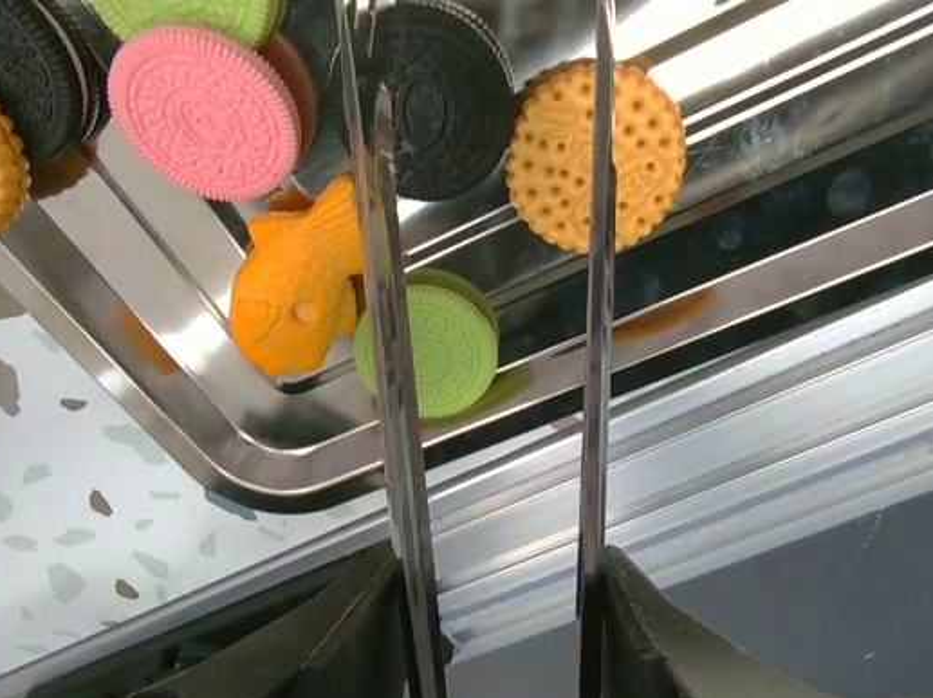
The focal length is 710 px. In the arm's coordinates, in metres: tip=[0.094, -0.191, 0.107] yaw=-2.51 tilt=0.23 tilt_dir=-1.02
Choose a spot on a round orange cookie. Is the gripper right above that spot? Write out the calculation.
Round orange cookie: at (551, 154)
Where the gripper would land: (506, 340)
Error right in the picture: about 0.012 m
Error up in the picture: about 0.061 m
Picture right, in the arm's axes = (cos(yaw), sin(yaw)) = (cos(-2.51), sin(-2.51)) = (-0.807, -0.590)
Picture up, in the arm's axes = (-sin(yaw), cos(yaw)) = (0.590, -0.807)
Move = error right * picture right + error up * picture up = 0.012 * (-0.807, -0.590) + 0.061 * (0.590, -0.807) = (0.026, -0.056) m
Goal = tip + move = (0.094, -0.191) + (0.026, -0.056) = (0.120, -0.247) m
Distance to move = sqrt(0.026^2 + (-0.056)^2) = 0.062 m
Lined up (within 0.02 m)? 0.062 >= 0.02, so no
